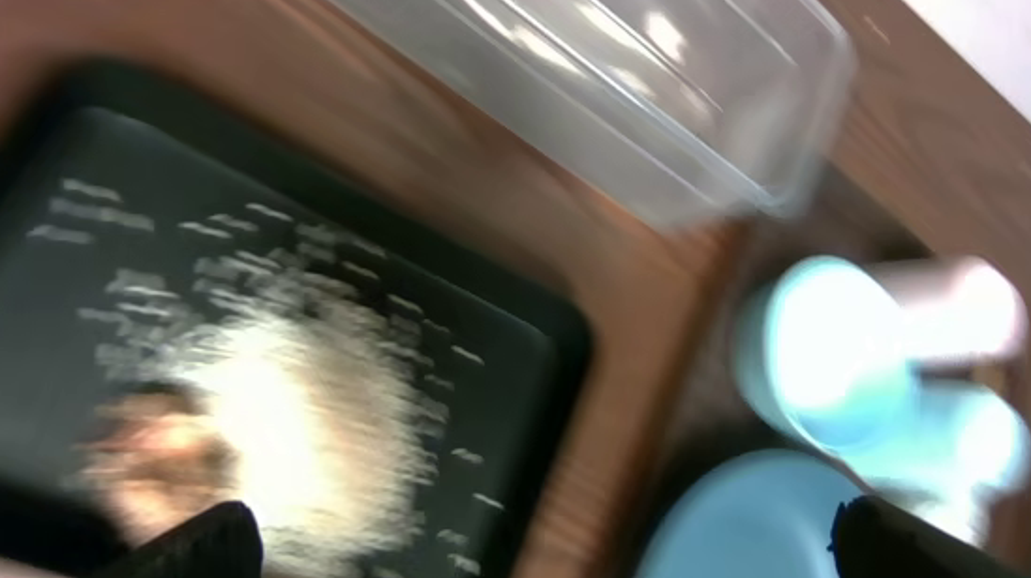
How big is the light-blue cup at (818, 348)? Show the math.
Actual size ≈ 12.2 cm
Opposite edges: (771, 285), (885, 437)
Size in the image = √((885 - 771)² + (437 - 285)²) = 190 px
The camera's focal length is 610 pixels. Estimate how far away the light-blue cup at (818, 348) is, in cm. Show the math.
Depth = focal length × actual size / size in the image = 610 × 12.2 / 190 = 39.2 cm
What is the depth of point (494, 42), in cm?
28.4
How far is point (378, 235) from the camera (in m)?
0.308
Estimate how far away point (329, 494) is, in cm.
28.7
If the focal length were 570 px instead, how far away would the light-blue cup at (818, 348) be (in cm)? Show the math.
Depth = focal length × actual size / size in the image = 570 × 12.2 / 190 = 36.6 cm
